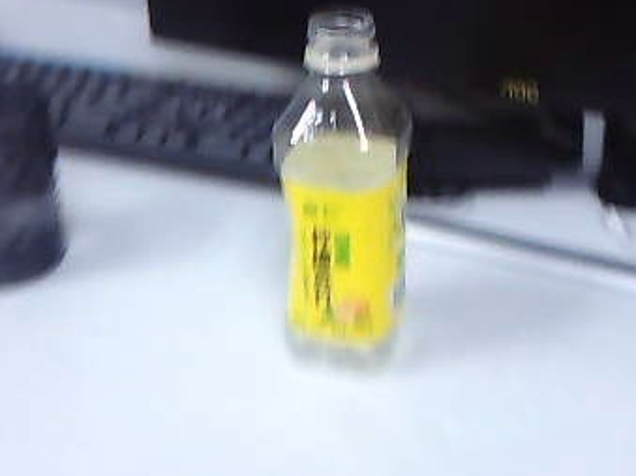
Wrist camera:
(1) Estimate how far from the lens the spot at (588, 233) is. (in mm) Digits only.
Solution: 540
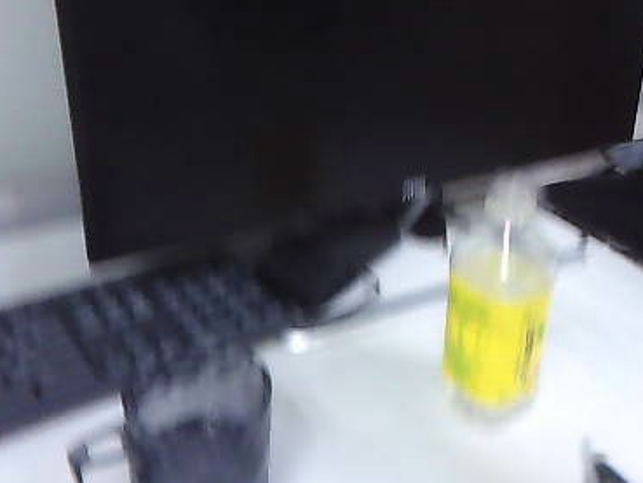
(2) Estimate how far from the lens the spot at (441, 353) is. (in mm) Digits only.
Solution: 614
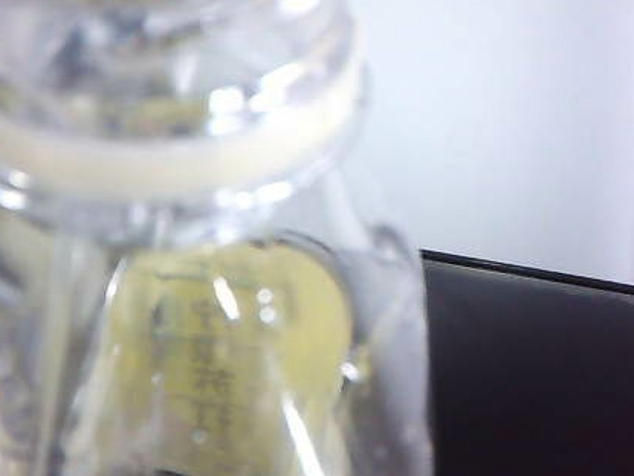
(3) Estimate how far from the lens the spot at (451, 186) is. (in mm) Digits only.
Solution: 352
